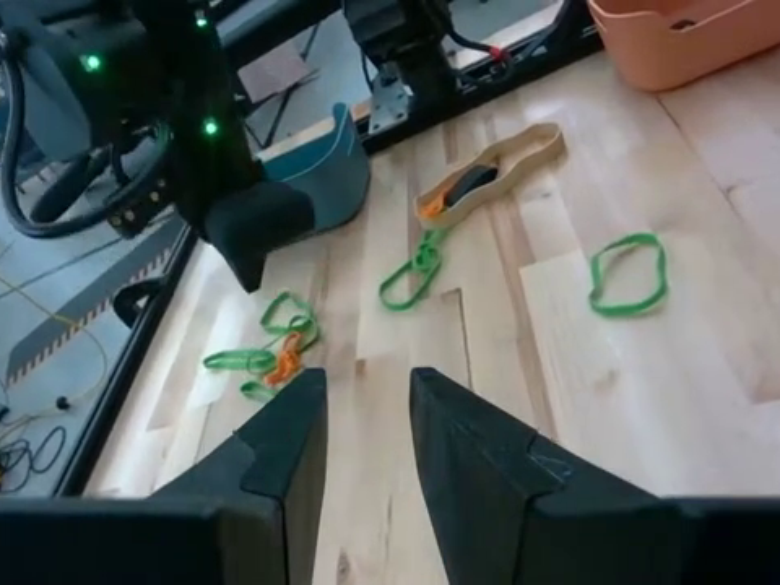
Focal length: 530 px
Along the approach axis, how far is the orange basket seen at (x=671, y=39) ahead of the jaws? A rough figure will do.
14 inches
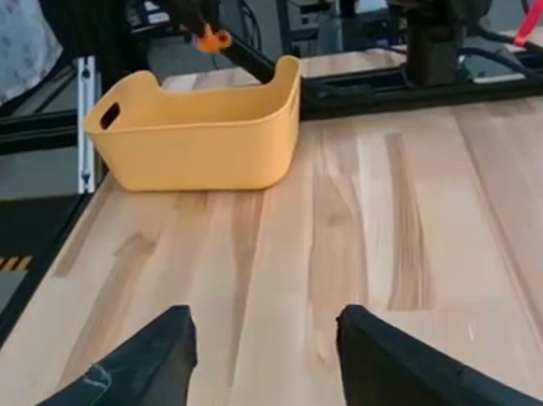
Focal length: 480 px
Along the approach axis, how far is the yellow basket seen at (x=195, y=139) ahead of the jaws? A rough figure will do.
13 inches
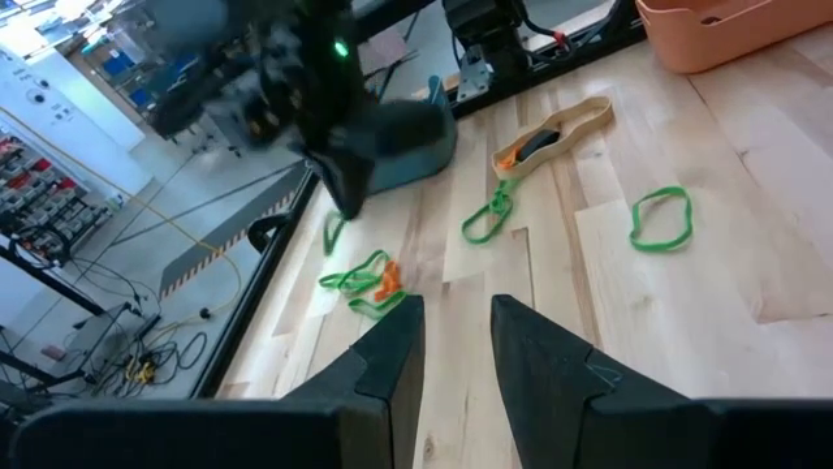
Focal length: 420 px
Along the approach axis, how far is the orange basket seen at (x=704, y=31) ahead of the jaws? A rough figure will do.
14 inches
